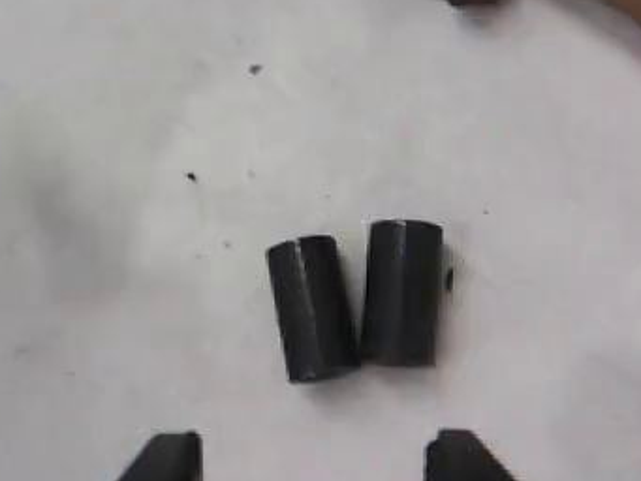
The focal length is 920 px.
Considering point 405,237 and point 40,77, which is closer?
point 405,237

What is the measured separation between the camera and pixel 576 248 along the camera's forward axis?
0.203 metres

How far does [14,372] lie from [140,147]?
65mm

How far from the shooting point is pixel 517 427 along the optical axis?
0.658 ft

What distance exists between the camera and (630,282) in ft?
0.654

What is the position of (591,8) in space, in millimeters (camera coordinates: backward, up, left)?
(-210, 53, -61)

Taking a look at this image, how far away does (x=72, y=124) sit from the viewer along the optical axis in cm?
23.8

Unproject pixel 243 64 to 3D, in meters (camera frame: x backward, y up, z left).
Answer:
(-0.229, 0.044, 0.019)

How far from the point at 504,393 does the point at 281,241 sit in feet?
0.205

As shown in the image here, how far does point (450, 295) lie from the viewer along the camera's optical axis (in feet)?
0.682

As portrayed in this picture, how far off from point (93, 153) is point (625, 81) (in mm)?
130

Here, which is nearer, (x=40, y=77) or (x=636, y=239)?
(x=636, y=239)

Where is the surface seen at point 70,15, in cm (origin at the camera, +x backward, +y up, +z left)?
(-24.3, 5.9, 6.6)

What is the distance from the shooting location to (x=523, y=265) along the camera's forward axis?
20.5 cm

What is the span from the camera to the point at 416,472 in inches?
8.03

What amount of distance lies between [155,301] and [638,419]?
0.114 m

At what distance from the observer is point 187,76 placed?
232mm

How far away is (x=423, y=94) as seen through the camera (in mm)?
216

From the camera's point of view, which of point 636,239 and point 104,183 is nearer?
point 636,239

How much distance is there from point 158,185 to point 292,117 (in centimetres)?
3.8

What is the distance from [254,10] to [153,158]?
45 mm
